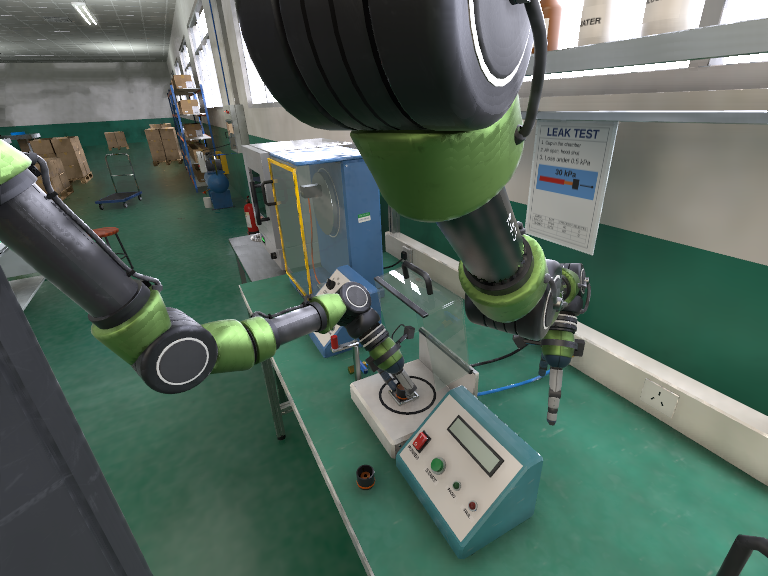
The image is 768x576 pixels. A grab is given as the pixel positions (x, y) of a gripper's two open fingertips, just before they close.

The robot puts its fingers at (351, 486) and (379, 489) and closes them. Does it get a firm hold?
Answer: Yes

